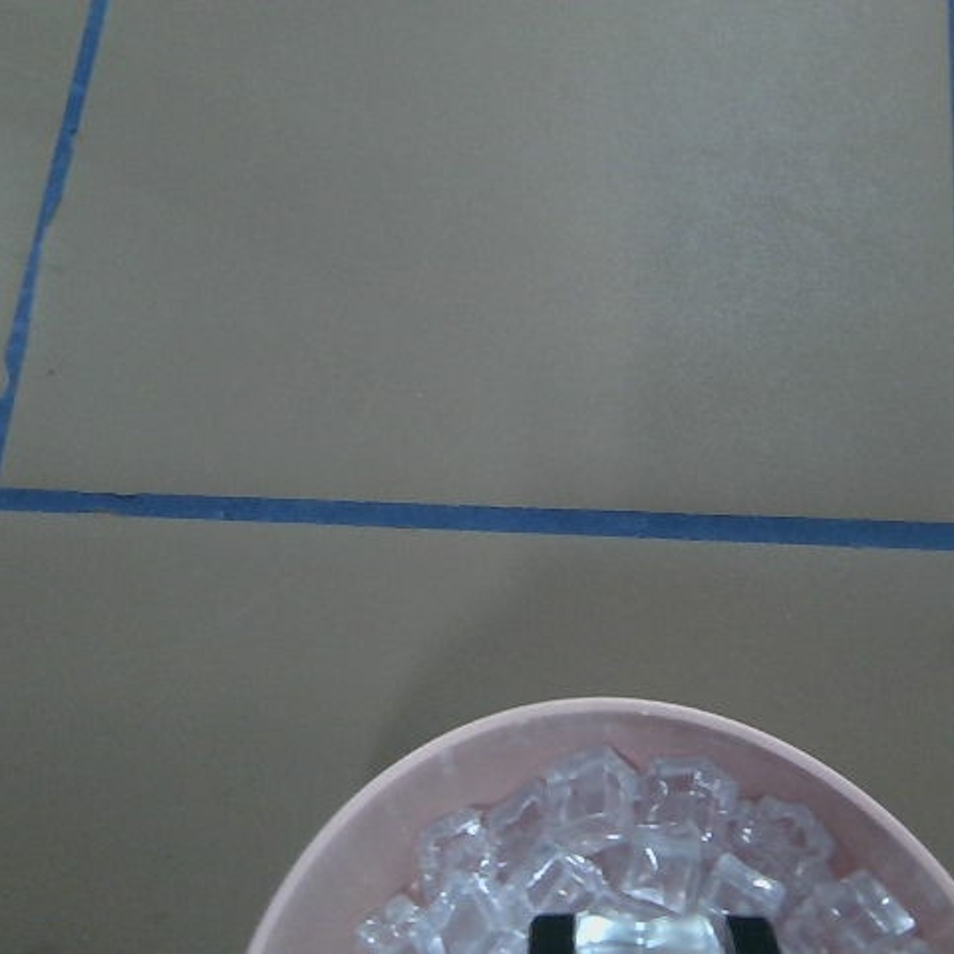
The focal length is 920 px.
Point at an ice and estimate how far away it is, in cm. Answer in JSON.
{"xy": [591, 784], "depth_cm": 28.0}
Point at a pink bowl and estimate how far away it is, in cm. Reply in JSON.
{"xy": [356, 863], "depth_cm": 26.2}
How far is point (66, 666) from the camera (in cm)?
37.3
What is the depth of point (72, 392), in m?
0.403
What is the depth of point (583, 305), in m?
0.373
